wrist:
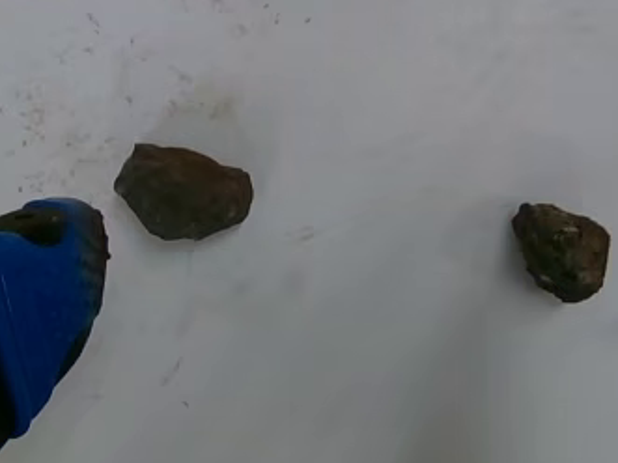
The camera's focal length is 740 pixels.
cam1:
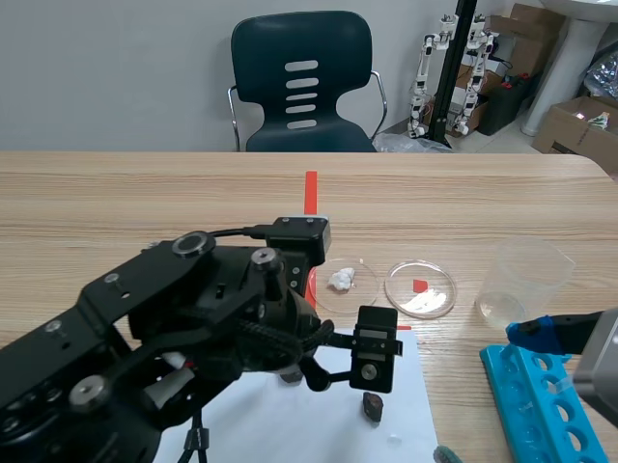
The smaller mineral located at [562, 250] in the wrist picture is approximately 20 mm in width.
